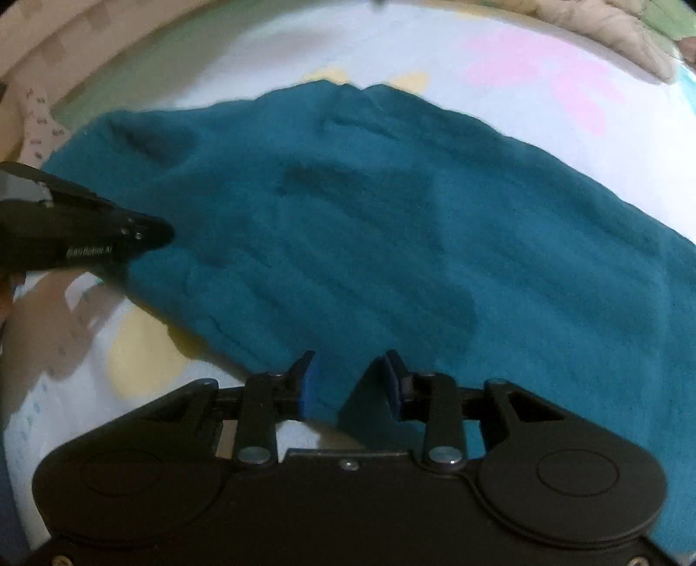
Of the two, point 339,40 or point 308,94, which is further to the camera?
point 339,40

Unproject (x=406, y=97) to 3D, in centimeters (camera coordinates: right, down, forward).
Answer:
(4.4, -14.9, 22.1)

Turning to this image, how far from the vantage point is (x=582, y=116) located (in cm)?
26.0

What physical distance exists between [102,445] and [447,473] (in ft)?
0.237

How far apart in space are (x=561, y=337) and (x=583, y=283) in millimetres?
37

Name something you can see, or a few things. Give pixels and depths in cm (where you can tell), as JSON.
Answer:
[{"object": "white sheet", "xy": [543, 78], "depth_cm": 29.8}, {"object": "patterned cloth", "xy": [39, 126]}, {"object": "quilted pillow", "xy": [617, 31]}]

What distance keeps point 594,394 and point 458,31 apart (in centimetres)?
51.8

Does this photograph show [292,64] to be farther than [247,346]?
Yes

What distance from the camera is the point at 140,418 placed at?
2.58 inches

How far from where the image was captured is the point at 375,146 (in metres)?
0.211

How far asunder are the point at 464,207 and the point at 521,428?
0.150 meters

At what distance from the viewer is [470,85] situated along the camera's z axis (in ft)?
0.934

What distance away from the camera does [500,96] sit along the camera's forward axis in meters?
0.275

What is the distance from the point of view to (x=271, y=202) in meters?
0.202

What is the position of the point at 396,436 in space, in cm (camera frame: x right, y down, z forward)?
(2.1, 6.9, 13.6)

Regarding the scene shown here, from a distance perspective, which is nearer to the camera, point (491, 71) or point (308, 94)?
point (308, 94)

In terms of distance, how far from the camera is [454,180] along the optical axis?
0.635 feet

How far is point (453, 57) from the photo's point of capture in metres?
0.321
